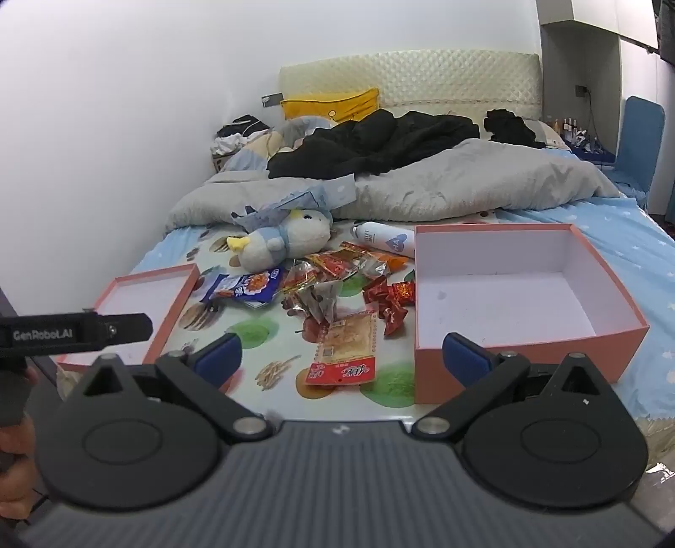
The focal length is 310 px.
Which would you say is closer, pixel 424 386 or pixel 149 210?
pixel 424 386

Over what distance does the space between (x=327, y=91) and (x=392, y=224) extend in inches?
60.61

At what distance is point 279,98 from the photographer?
207.9cm

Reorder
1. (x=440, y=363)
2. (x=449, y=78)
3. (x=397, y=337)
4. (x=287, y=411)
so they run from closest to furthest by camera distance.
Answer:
(x=440, y=363), (x=287, y=411), (x=397, y=337), (x=449, y=78)

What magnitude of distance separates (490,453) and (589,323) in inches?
22.52

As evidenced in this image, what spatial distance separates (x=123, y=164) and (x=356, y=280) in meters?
1.310

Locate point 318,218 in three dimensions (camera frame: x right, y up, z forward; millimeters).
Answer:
(-56, 101, 740)

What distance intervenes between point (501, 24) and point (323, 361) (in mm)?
2302

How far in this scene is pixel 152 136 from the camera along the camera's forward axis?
4.481ft

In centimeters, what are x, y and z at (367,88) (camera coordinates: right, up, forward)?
(16.9, 115.0, 185.2)

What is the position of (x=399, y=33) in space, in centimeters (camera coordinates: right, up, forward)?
(38.7, 153.0, 167.3)

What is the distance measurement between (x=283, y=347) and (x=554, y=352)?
0.418m

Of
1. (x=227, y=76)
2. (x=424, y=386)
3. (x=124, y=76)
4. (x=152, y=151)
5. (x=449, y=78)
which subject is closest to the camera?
(x=424, y=386)

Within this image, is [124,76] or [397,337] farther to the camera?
[124,76]

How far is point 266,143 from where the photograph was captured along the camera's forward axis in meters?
1.573

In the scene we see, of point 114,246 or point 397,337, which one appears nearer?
point 397,337

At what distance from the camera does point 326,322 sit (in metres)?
0.557

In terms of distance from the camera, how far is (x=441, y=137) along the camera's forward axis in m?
1.005

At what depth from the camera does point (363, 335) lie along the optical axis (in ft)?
1.628

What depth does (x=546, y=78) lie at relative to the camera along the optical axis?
1.536 meters

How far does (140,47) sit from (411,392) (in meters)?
1.919

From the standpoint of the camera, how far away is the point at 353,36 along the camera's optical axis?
1742mm

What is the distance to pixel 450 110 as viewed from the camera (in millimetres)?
1815
